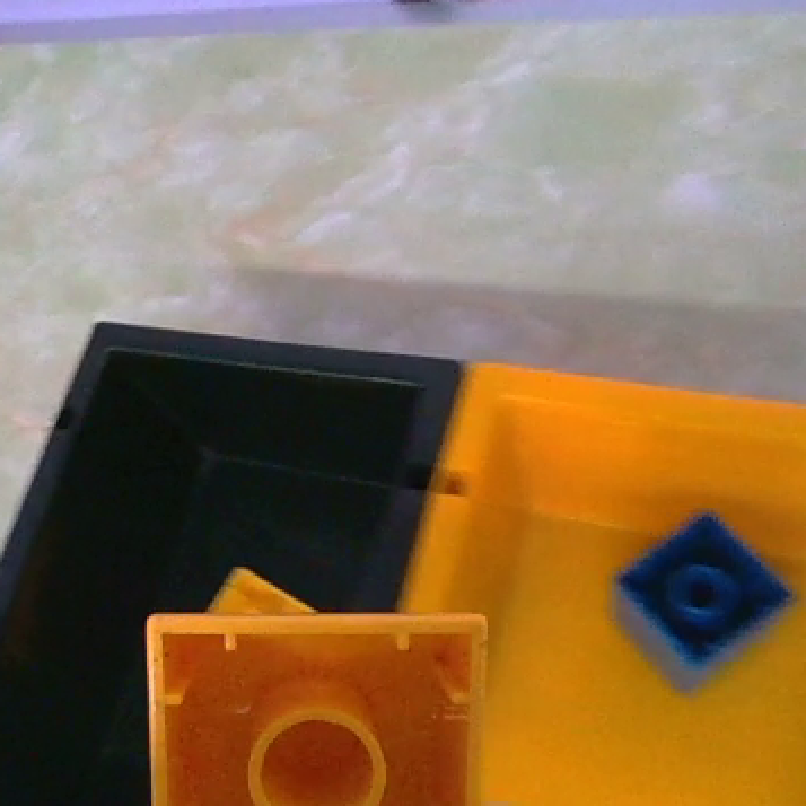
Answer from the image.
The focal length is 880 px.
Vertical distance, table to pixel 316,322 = 0 centimetres
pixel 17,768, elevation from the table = 5 centimetres
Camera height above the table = 28 centimetres
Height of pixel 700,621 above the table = 4 centimetres
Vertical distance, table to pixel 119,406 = 6 centimetres
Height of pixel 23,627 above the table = 7 centimetres
